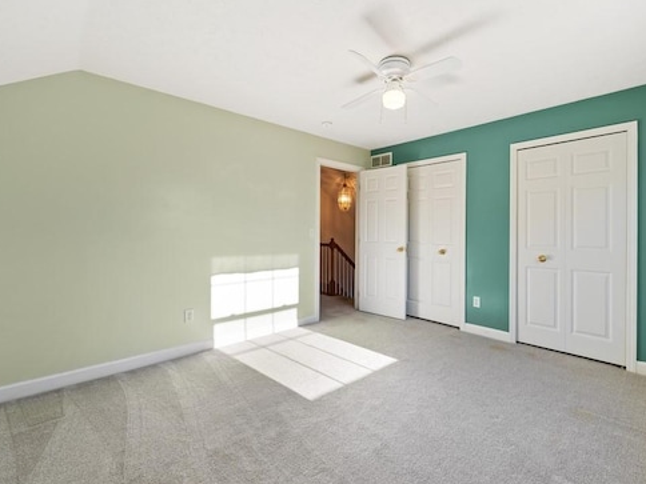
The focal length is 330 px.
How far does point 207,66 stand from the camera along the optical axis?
2.62 meters

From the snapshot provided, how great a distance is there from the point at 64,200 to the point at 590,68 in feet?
14.0

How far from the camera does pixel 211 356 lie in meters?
3.42

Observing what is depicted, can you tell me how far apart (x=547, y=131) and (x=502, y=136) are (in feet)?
1.53

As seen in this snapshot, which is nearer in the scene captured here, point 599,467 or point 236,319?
point 599,467

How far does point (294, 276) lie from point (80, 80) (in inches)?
110

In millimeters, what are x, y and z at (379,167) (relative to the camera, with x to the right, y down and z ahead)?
(890, -1143, 4944)

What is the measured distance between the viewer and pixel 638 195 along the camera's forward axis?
2647 mm

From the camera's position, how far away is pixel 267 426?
7.24ft

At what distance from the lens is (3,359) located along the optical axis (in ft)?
8.68

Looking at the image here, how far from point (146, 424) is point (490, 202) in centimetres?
376

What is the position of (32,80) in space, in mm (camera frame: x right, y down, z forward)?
(-2155, -1221, 2666)

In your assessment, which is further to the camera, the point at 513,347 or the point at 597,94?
the point at 513,347

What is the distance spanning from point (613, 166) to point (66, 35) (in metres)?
4.38

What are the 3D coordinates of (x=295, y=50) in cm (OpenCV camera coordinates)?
(-18, -136, 232)

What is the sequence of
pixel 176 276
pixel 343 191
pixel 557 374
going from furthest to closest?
pixel 343 191
pixel 176 276
pixel 557 374

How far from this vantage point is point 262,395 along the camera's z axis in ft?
8.56

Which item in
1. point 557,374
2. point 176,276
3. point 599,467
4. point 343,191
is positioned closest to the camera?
point 599,467

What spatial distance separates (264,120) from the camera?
3.91 metres

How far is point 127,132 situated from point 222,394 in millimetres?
2355

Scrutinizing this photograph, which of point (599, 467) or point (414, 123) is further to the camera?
point (414, 123)

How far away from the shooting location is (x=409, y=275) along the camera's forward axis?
4660 mm

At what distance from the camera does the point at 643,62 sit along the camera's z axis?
2223 mm
